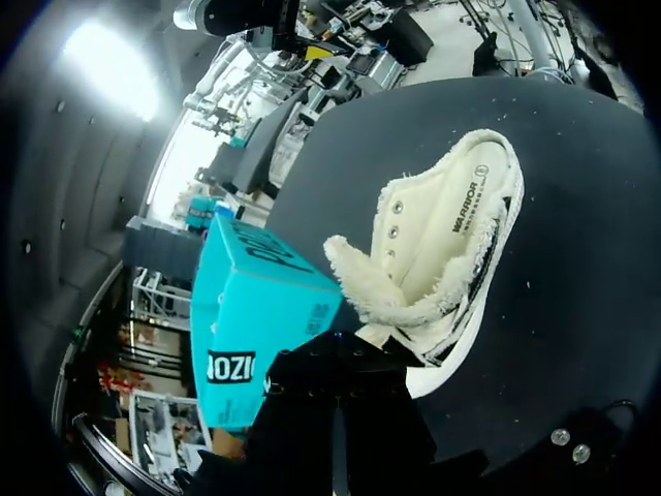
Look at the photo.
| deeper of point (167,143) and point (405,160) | Point (167,143) |
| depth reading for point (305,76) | 114 inches |
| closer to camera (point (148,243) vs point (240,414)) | Point (240,414) |
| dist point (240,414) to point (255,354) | 5 inches |
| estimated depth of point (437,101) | 10 inches |
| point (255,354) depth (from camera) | 9 inches |
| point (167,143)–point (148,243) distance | 146 inches |
